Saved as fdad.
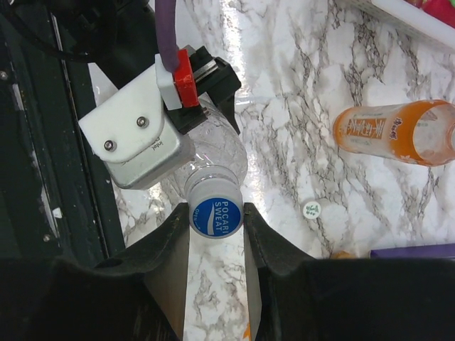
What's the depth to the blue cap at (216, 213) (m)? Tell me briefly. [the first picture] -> About 0.141 m.
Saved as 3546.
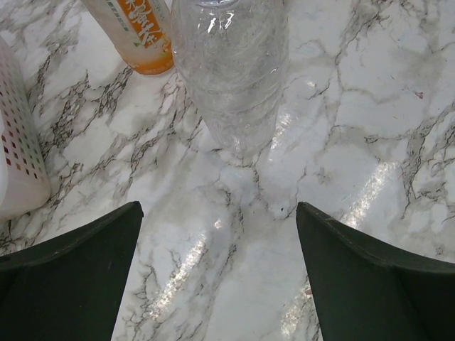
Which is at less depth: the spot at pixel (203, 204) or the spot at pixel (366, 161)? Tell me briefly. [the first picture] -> Going with the spot at pixel (203, 204).
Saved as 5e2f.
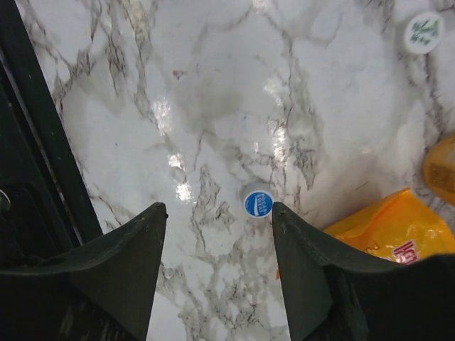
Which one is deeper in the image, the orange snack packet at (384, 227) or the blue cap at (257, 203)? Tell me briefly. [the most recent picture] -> Looks like the blue cap.
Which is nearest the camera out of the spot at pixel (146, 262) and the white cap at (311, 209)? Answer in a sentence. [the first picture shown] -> That's the spot at pixel (146, 262).
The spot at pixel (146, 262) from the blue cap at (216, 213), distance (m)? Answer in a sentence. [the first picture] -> They're about 0.068 m apart.
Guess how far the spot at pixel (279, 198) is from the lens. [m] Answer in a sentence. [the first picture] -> I'd estimate 0.434 m.
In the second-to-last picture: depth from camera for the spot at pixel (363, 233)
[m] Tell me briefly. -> Looks like 0.099 m.
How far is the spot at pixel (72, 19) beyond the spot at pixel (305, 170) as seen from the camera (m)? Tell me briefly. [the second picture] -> Roughly 0.057 m.
